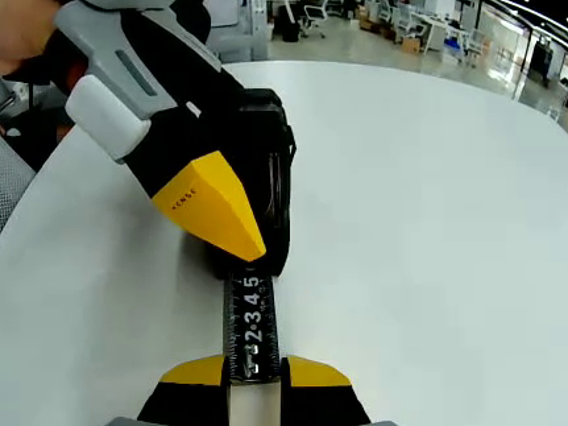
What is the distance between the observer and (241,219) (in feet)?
0.366

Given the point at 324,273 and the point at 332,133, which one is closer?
the point at 324,273

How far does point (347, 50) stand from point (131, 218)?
12.164 feet

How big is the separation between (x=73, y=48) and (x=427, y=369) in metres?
0.221

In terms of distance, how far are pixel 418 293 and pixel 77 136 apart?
40.0cm

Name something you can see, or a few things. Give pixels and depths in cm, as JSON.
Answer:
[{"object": "blade", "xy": [251, 325], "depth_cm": 11.7}]

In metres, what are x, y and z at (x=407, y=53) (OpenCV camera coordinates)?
(1.885, -2.341, 3.353)

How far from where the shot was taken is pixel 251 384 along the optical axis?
0.371 feet

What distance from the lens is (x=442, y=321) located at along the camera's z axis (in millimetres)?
138

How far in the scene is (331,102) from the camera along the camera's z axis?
0.325 m

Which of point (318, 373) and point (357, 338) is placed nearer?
point (318, 373)

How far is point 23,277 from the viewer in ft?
0.454

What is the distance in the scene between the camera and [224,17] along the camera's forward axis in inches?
35.90

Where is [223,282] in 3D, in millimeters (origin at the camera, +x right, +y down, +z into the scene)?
(-33, 39, 150)

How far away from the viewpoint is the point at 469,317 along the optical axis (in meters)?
0.139

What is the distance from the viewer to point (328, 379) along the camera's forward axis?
0.081 meters

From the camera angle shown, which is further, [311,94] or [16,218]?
[311,94]

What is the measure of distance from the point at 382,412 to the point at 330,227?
11.9cm
